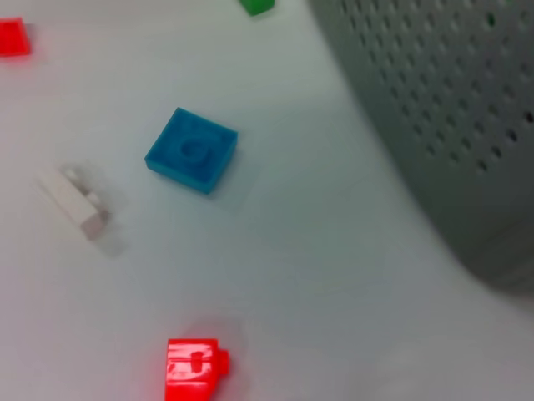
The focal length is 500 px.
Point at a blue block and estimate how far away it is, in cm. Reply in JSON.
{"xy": [192, 152], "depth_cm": 22.7}
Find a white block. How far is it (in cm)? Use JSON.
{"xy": [77, 206], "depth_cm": 21.4}
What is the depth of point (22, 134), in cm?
23.5
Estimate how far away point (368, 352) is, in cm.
20.6
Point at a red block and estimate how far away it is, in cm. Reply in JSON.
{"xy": [197, 362], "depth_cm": 18.0}
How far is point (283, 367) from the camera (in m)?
0.201
